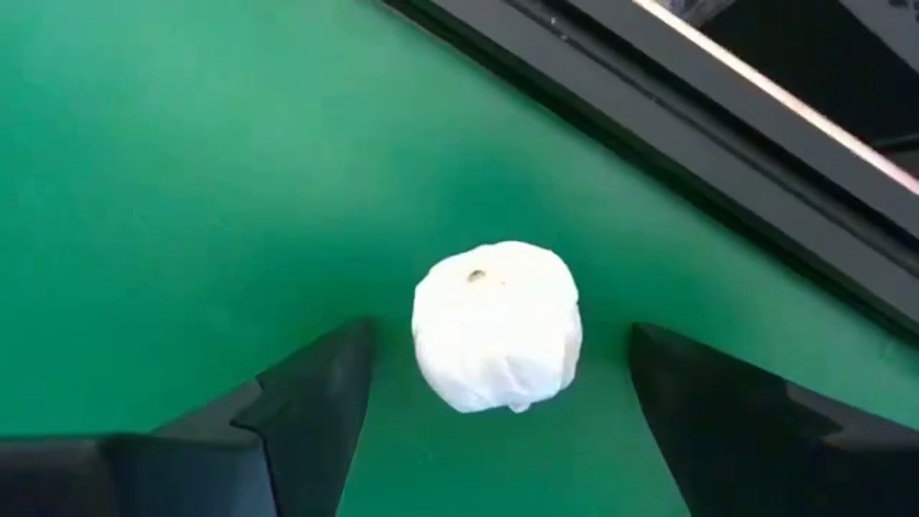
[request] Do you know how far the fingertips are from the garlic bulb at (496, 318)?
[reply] The garlic bulb at (496, 318) is 30mm away.
